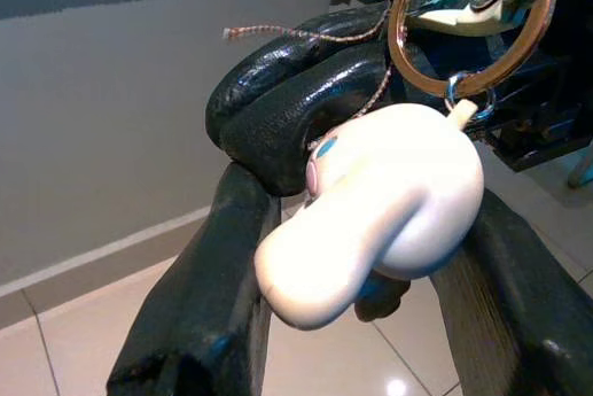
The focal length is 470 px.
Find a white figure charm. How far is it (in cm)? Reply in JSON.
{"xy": [393, 176], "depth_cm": 6.7}
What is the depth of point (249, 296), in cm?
6.4
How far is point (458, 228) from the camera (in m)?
0.069
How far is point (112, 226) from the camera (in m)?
0.805
